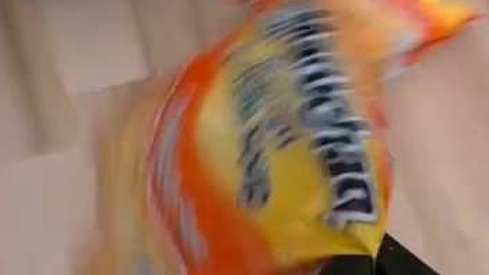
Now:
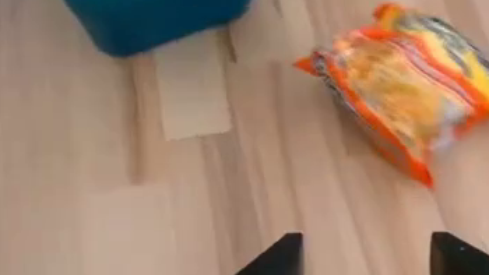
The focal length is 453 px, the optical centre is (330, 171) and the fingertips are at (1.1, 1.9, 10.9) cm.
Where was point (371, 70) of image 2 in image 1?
out of view
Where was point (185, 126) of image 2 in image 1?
[91, 77]
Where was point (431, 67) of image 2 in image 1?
out of view
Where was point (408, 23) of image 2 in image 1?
out of view
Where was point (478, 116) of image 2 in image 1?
[431, 43]
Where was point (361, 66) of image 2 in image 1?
out of view
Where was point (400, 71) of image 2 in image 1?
out of view
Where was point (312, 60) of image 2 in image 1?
out of view
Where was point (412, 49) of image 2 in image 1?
out of view
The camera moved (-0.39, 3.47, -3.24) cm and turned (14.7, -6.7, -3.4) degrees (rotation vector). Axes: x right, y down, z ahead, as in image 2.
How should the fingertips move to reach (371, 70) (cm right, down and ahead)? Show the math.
In image 1: out of view, so can't triangulate
Depth: about 27.2 cm
Right of the camera = (x - centre x) * depth / focal length = (371 - 330) * 27.2 / 453 = 2.5 cm
Down from the camera = (y - centre y) * depth / focal length = (70 - 171) * 27.2 / 453 = -6.1 cm
Offset = (right, down, depth) - fingertips = (2.5, -6.1, 27.2) - (1.1, 1.9, 10.9) = (1.4, -8.0, 16.3) cm
Between the fingers? no
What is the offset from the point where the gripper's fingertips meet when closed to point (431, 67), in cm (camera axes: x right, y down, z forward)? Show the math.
In image 1: out of view, so can't triangulate
Depth: about 29.3 cm
Right of the camera = (x - centre x) * depth / focal length = (431 - 330) * 29.3 / 453 = 6.5 cm
Down from the camera = (y - centre y) * depth / focal length = (67 - 171) * 29.3 / 453 = -6.7 cm
Offset = (right, down, depth) - fingertips = (6.5, -6.7, 29.3) - (1.1, 1.9, 10.9) = (5.4, -8.6, 18.4) cm
Between the fingers? no
